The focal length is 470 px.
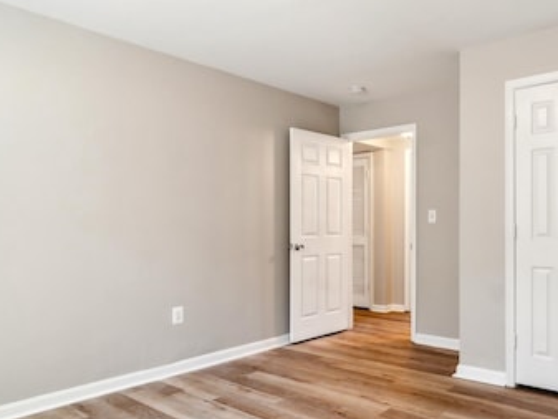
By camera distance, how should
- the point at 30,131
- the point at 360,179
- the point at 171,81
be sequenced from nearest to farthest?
1. the point at 30,131
2. the point at 171,81
3. the point at 360,179

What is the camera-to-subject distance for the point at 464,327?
10.7 feet

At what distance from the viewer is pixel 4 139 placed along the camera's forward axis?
3.02 meters

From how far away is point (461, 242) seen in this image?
10.8ft

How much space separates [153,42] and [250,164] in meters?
1.24

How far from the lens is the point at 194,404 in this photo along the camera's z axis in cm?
300

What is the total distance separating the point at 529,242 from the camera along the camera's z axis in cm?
295

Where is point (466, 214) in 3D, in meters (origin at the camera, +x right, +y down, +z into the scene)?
(1.37, 0.04, 3.28)

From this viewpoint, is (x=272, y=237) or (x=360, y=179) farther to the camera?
(x=360, y=179)

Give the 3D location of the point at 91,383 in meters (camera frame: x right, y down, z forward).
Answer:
(-1.20, 1.15, 3.27)

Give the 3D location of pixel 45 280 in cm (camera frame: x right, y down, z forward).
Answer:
(-140, 45, 313)

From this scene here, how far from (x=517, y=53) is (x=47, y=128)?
3072 millimetres

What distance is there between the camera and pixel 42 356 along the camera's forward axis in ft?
10.2

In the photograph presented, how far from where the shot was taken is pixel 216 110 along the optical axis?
4049 millimetres

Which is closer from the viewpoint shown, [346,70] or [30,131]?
[30,131]

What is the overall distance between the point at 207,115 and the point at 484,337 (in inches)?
108

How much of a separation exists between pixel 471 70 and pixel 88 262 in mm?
2948

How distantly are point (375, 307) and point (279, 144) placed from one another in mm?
2878

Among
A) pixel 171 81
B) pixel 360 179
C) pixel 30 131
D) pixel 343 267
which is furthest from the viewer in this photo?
pixel 360 179

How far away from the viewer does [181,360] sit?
3.74m

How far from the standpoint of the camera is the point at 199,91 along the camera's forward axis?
3948 mm

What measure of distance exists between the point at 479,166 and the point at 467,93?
541 millimetres

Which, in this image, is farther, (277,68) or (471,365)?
(277,68)
